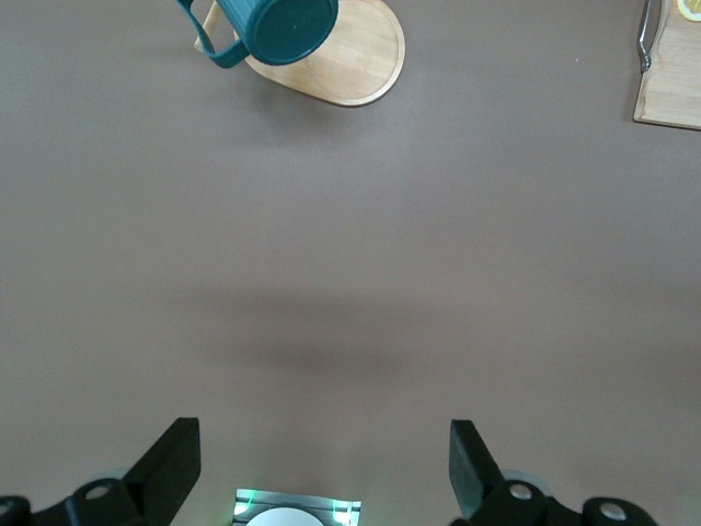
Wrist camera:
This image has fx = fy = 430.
Distance from the end of the fingers to the handle seen at (x=234, y=54), please. Give it in cm.
=> approximately 28.6 cm
